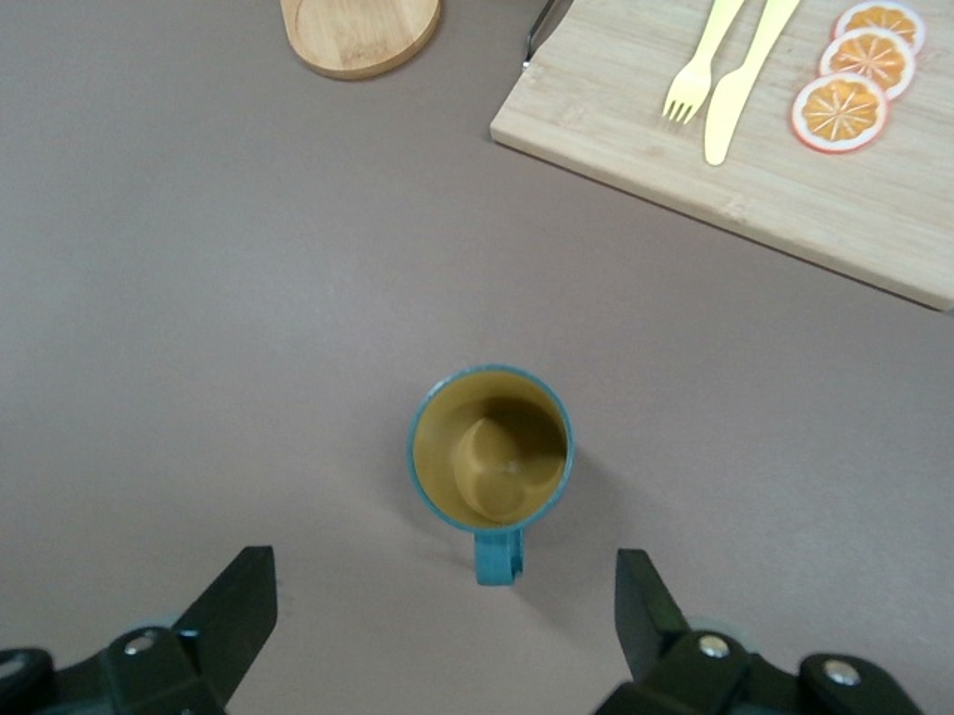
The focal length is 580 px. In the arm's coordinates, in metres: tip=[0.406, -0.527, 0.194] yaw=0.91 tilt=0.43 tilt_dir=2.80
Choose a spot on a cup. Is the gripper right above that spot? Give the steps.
Cup: at (492, 432)
Where the gripper would land: (498, 569)
Error right in the picture ≈ -0.011 m
Error up in the picture ≈ 0.084 m
Picture right, in the arm's axes = (cos(yaw), sin(yaw)) = (cos(0.91), sin(0.91)) = (0.614, 0.790)
Picture up, in the arm's axes = (-sin(yaw), cos(yaw)) = (-0.790, 0.614)
Move = error right × picture right + error up × picture up = -0.011 × (0.614, 0.790) + 0.084 × (-0.790, 0.614) = (-0.073, 0.043) m
New position = tip + move = (0.406, -0.527) + (-0.073, 0.043) = (0.333, -0.484) m
Distance to move = √((-0.073)² + 0.043²) = 0.085 m
Lined up (within 0.02 m)? 0.085 ≥ 0.02, so no
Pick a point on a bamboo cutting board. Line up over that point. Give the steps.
Bamboo cutting board: at (866, 215)
Where the gripper would land: (498, 569)
Error right in the picture ≈ 0.239 m
Error up in the picture ≈ 0.210 m
Picture right, in the arm's axes = (cos(yaw), sin(yaw)) = (cos(0.91), sin(0.91)) = (0.614, 0.790)
Picture up, in the arm's axes = (-sin(yaw), cos(yaw)) = (-0.790, 0.614)
Move = error right × picture right + error up × picture up = 0.239 × (0.614, 0.790) + 0.210 × (-0.790, 0.614) = (-0.019, 0.318) m
New position = tip + move = (0.406, -0.527) + (-0.019, 0.318) = (0.387, -0.209) m
Distance to move = √((-0.019)² + 0.318²) = 0.319 m
Lined up before moving (within 0.02 m)? 0.319 ≥ 0.02, so no
